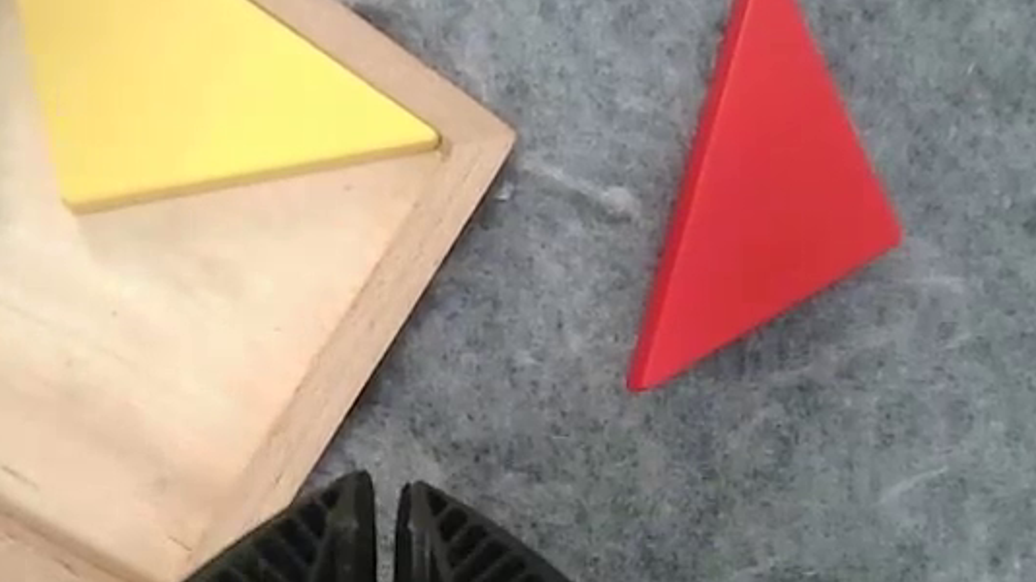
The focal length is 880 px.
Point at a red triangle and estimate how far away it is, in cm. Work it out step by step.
Location: (769, 193)
Opposite edges: (686, 166), (901, 227)
Apparent span = √((901 - 686)² + (227 - 166)²) = 223 px
Physical span ≈ 4.9 cm
Distance = focal length × physical span / apparent span = 880 × 4.9 / 223 = 19.3 cm
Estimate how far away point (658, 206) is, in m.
0.186
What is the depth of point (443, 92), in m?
0.169
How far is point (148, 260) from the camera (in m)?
0.164
